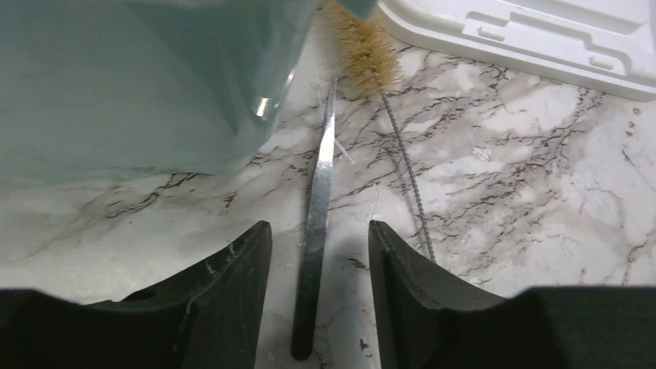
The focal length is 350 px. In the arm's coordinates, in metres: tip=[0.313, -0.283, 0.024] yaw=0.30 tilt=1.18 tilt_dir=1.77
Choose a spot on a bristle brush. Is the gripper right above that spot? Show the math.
Bristle brush: pixel (367, 51)
Spot straight below the gripper: (317, 233)
Gap right in the picture ~ 0.019 m
Gap up in the picture ~ 0.083 m
Picture right, in the arm's axes = (cos(yaw), sin(yaw)) = (cos(0.30), sin(0.30)) = (0.955, 0.296)
Picture up, in the arm's axes = (-sin(yaw), cos(yaw)) = (-0.296, 0.955)
Move = gap right * picture right + gap up * picture up = 0.019 * (0.955, 0.296) + 0.083 * (-0.296, 0.955) = (-0.006, 0.085) m
Target = tip + move = (0.313, -0.283) + (-0.006, 0.085) = (0.307, -0.198) m
Distance to move = sqrt((-0.006)**2 + 0.085**2) = 0.085 m
Lined up (within 0.02 m)? 0.085 >= 0.02, so no
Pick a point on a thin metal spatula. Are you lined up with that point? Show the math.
Thin metal spatula: pixel (319, 194)
Spot straight below the gripper: (317, 233)
Gap right in the picture ~ 0.001 m
Gap up in the picture ~ 0.017 m
Picture right, in the arm's axes = (cos(yaw), sin(yaw)) = (cos(0.30), sin(0.30)) = (0.955, 0.296)
Picture up, in the arm's axes = (-sin(yaw), cos(yaw)) = (-0.296, 0.955)
Move = gap right * picture right + gap up * picture up = 0.001 * (0.955, 0.296) + 0.017 * (-0.296, 0.955) = (-0.004, 0.017) m
Target = tip + move = (0.313, -0.283) + (-0.004, 0.017) = (0.309, -0.266) m
Distance to move = sqrt((-0.004)**2 + 0.017**2) = 0.017 m
Lined up (within 0.02 m)? 0.017 < 0.02, so yes
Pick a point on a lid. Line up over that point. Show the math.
Lid: pixel (586, 35)
Spot straight below the gripper: (317, 233)
Gap right in the picture ~ 0.156 m
Gap up in the picture ~ 0.117 m
Picture right, in the arm's axes = (cos(yaw), sin(yaw)) = (cos(0.30), sin(0.30)) = (0.955, 0.296)
Picture up, in the arm's axes = (-sin(yaw), cos(yaw)) = (-0.296, 0.955)
Move = gap right * picture right + gap up * picture up = 0.156 * (0.955, 0.296) + 0.117 * (-0.296, 0.955) = (0.114, 0.158) m
Target = tip + move = (0.313, -0.283) + (0.114, 0.158) = (0.427, -0.125) m
Distance to move = sqrt(0.114**2 + 0.158**2) = 0.195 m
Lined up before the move (within 0.02 m)? 0.195 >= 0.02, so no
